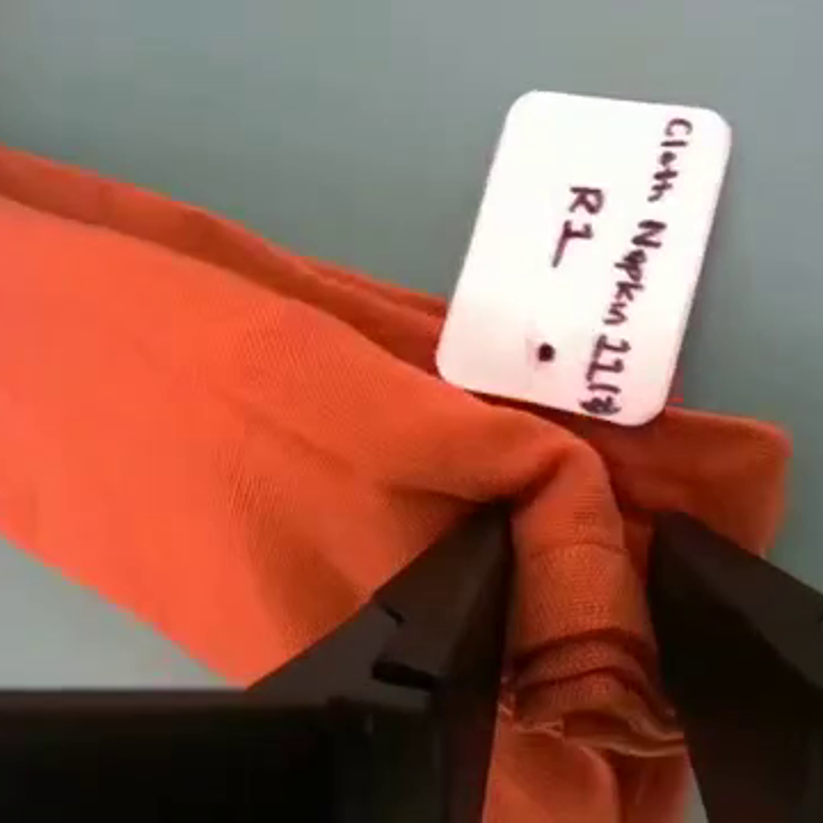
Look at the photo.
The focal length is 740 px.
Does this frame include the tag? (Y/N) Answer: Y
